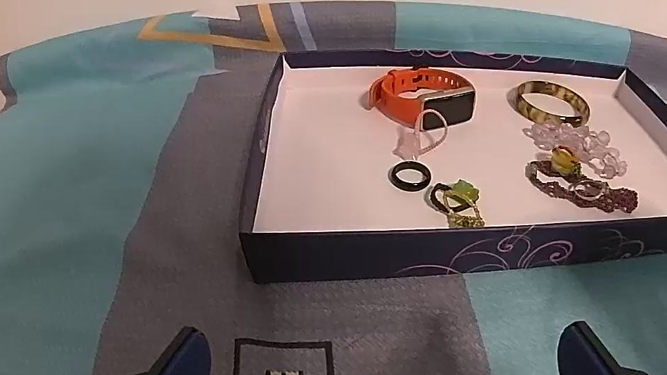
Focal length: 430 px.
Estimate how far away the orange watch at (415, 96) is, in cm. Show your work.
Actual size ≈ 7.3 cm
Edge pixels: (367, 98), (475, 94)
Size in pixels = √((475 - 367)² + (98 - 94)²) = 108 px
Depth = focal length × actual size / size in pixels = 430 × 7.3 / 108 = 29.1 cm
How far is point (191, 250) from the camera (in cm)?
19.8
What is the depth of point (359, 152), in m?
0.260
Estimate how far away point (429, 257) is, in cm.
18.6
